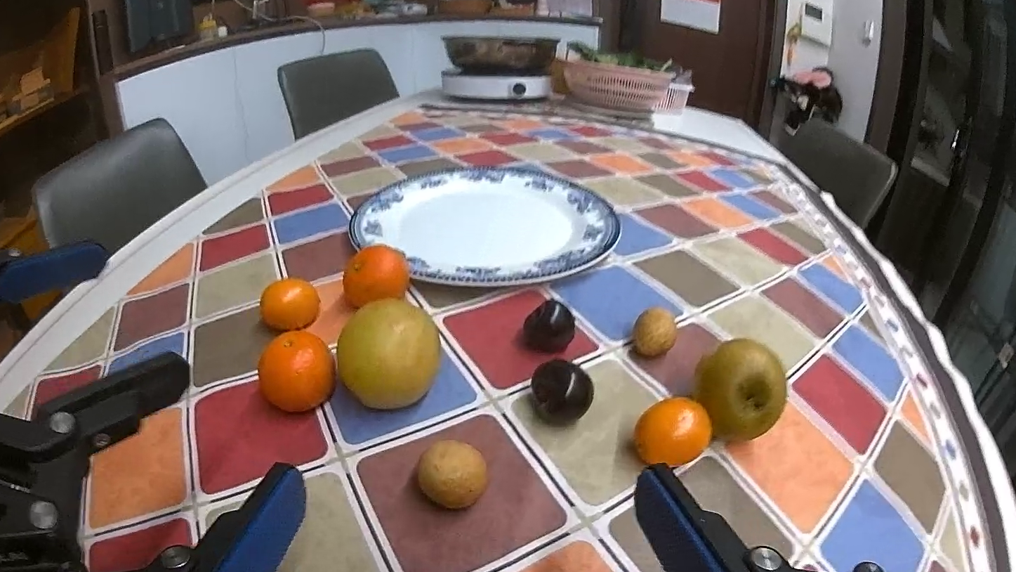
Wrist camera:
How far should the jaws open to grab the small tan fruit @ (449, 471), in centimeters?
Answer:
2.6
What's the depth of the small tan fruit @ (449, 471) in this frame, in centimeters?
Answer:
15.3
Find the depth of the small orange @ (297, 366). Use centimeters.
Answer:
18.8
